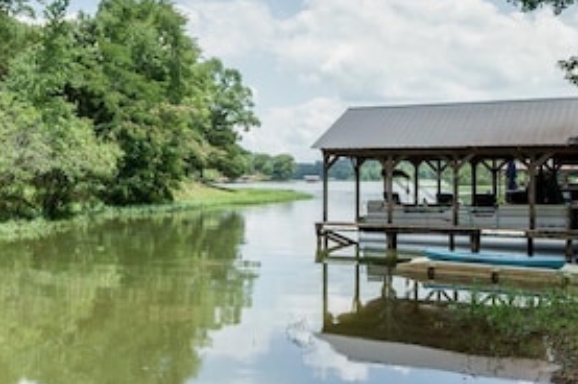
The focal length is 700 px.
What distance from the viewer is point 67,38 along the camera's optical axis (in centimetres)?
3125

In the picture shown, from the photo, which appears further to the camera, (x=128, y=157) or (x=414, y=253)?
(x=128, y=157)

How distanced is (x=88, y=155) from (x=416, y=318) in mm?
18133

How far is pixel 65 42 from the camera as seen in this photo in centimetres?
2976

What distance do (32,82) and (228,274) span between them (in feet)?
46.1

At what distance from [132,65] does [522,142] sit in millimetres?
24571

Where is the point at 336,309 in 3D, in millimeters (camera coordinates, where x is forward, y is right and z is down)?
(12590, 773, 2049)

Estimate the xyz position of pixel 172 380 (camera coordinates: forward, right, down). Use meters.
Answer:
(8.02, -1.37, 2.17)

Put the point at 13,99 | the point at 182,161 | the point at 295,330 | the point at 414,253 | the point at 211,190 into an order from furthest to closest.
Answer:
the point at 211,190 → the point at 182,161 → the point at 13,99 → the point at 414,253 → the point at 295,330

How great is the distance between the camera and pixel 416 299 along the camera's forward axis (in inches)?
545

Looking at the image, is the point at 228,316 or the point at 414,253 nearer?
the point at 228,316

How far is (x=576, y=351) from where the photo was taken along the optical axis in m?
9.41

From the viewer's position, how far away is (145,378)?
26.4 feet

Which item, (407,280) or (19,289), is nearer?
(19,289)

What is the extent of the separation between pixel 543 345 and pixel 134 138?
1074 inches

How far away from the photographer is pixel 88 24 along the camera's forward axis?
39.3 metres

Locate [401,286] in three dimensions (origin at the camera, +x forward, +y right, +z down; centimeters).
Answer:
(1526, 226, 197)

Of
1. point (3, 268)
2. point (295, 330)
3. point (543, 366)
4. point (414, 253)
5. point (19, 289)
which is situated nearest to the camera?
point (543, 366)

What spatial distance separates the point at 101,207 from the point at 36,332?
77.6ft

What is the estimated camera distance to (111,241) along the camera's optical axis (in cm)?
2205

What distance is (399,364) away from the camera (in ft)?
30.3

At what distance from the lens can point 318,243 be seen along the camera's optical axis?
21.9 metres

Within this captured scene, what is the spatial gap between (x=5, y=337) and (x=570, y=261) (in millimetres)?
12938
